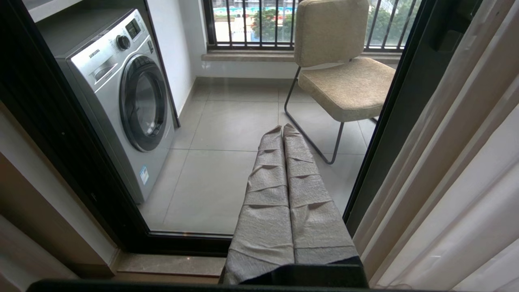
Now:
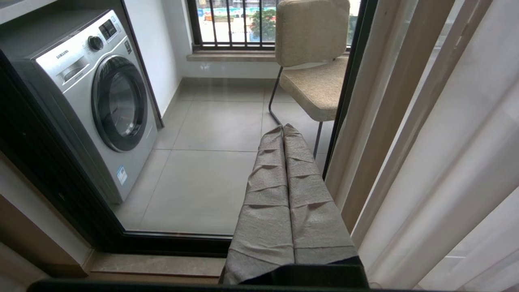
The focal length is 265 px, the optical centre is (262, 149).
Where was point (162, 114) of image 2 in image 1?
[178, 114]
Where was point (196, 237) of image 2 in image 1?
[223, 237]
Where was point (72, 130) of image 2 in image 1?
[101, 129]
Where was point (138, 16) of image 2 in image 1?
[158, 16]
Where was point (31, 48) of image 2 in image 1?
[64, 47]
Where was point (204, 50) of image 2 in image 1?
[219, 50]
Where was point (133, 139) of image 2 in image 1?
[155, 139]
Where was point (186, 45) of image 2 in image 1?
[201, 44]
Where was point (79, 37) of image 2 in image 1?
[108, 37]
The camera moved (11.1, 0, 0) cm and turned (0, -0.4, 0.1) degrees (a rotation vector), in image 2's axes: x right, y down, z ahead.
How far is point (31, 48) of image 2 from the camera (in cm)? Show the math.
In image 1: (64, 47)
Lens distortion: small
Without the rotation = (64, 47) rotated by (0, 0.4, -0.1) degrees = (67, 48)
Shift in x = 67 − 31 = 36 px
Pixels from centre = 67 − 262 = -195 px
Depth = (focal length × move right − pixels from centre × move ahead) ÷ shift = (265 × 11.1 − (-195) × 0) ÷ 36 = (2941.5 − 0) ÷ 36 = 2941.5 ÷ 36 = 81.7 cm
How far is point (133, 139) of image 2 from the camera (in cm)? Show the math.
In image 1: (155, 139)
Lens distortion: small
Without the rotation = (155, 139) rotated by (0, 0.4, -0.1) degrees = (157, 139)
Shift in x = 157 − 133 = 24 px
Pixels from centre = 157 − 262 = -105 px
Depth = (focal length × move right − pixels from centre × move ahead) ÷ shift = (265 × 11.1 − (-105) × 0) ÷ 24 = (2941.5 − 0) ÷ 24 = 2941.5 ÷ 24 = 122.6 cm
